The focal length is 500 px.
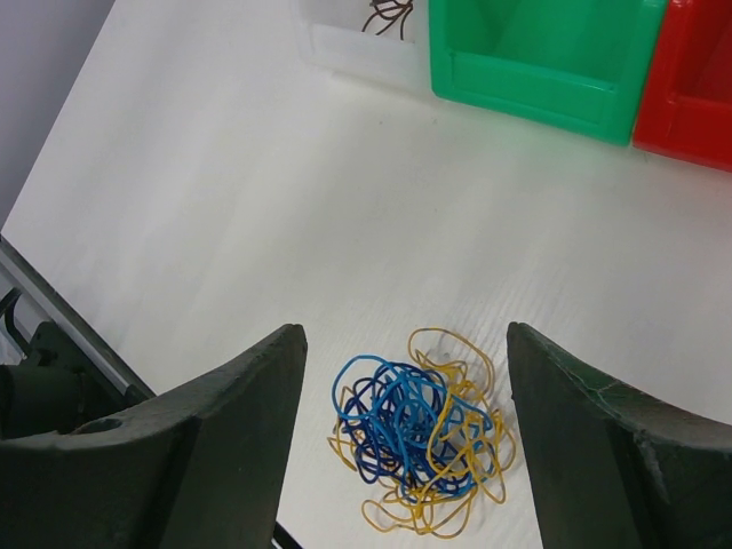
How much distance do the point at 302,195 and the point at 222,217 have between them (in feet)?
0.27

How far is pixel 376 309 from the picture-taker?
32.0 cm

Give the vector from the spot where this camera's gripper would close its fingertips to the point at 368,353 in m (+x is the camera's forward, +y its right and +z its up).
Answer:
(0.168, -0.009, -0.033)

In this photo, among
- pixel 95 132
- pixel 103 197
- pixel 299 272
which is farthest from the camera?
pixel 95 132

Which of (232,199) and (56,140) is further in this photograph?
(56,140)

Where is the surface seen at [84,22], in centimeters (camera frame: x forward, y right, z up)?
(61.6, -33.4, 30.1)

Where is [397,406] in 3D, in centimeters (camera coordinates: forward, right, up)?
(25.0, 1.7, -6.7)

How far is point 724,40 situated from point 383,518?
0.32 metres

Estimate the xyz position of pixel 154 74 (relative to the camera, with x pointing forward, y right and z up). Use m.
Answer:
(0.516, -0.211, 0.201)

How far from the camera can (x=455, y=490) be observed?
24.6 cm

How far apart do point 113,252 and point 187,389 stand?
441mm

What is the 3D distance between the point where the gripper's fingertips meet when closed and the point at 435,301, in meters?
0.15

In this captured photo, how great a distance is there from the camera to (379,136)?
1.146ft

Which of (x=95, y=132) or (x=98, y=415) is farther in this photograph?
(x=95, y=132)

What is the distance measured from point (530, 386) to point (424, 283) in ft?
0.62

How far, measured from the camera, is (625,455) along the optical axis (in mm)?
65

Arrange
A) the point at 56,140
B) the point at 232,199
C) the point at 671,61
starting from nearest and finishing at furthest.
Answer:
the point at 671,61, the point at 232,199, the point at 56,140

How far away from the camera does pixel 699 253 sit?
0.23 meters

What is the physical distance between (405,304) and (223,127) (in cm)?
24.6

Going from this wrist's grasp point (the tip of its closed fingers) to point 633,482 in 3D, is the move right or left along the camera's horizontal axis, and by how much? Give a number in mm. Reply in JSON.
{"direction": "right", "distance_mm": 24}

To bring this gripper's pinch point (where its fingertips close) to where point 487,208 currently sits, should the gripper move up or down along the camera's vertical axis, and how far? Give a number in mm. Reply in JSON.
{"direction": "up", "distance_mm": 57}

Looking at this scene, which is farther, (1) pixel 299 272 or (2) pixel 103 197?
(2) pixel 103 197

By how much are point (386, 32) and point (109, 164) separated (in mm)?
327

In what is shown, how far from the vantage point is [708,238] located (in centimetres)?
22.8

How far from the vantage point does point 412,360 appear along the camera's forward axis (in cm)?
30.0

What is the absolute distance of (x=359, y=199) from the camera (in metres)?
0.35

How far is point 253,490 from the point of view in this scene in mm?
103
